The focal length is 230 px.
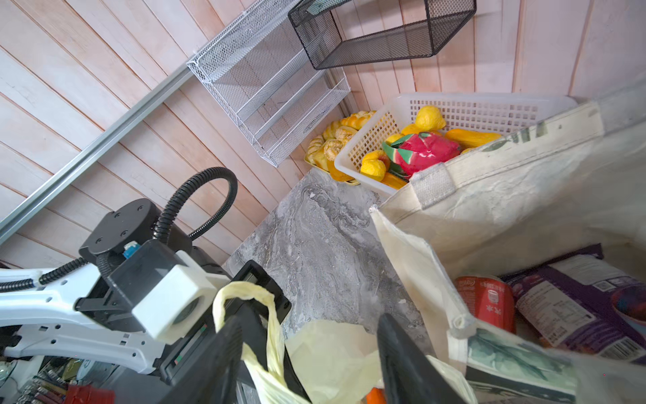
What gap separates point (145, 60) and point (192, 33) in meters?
0.127

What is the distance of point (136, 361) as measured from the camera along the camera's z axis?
0.383 m

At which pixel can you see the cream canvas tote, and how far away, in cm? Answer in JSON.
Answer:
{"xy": [506, 195], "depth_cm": 22.8}

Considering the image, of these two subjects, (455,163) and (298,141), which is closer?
(455,163)

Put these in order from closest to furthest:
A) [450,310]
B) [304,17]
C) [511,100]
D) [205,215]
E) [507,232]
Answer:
[450,310]
[507,232]
[511,100]
[304,17]
[205,215]

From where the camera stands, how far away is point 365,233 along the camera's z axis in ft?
1.701

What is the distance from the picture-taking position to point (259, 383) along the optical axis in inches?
5.97

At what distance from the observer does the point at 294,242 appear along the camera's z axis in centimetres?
62.1

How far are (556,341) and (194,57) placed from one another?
0.770m

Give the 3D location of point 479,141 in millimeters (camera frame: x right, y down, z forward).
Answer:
(337, -104, 440)

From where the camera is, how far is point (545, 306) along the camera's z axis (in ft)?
0.879

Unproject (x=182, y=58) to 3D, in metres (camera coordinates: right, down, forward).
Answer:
(-0.310, -0.326, 0.561)

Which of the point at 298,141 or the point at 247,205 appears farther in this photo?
the point at 247,205

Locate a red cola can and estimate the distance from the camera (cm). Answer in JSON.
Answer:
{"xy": [485, 300], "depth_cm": 29.1}

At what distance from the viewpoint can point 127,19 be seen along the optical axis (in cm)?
49.6

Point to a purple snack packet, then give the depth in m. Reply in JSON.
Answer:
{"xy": [573, 297], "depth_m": 0.256}

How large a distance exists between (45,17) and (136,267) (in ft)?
2.094

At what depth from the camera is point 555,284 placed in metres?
0.275

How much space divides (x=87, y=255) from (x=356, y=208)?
19.46 inches

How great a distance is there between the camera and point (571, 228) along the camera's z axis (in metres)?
0.285
